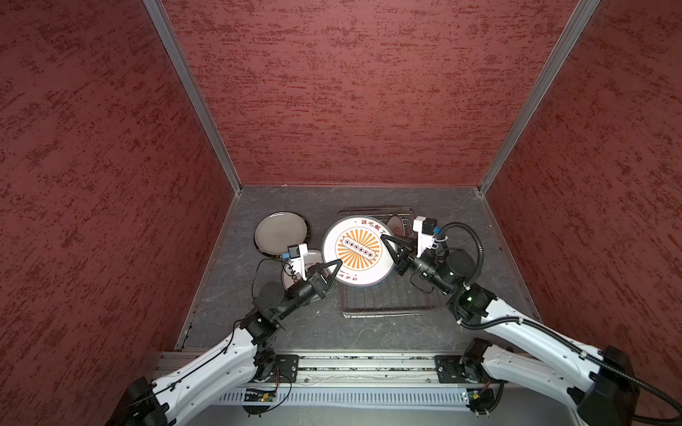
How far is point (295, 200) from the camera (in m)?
1.195
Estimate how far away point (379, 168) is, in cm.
120.9
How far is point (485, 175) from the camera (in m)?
1.231
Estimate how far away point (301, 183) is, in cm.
127.3
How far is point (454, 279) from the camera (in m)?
0.536
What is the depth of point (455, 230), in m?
1.092
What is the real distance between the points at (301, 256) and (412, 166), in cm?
76.1
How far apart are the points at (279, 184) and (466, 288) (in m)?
0.999
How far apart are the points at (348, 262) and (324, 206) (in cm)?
52.2
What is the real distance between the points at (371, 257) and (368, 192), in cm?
58.3
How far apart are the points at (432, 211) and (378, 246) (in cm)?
57.8
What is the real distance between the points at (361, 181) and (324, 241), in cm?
64.9
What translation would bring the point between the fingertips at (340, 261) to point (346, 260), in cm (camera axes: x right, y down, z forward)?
1.7, -0.5, -0.7
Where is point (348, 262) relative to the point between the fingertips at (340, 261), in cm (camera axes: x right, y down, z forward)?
2.2, 0.2, -0.6
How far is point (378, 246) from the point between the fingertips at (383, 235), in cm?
3.4
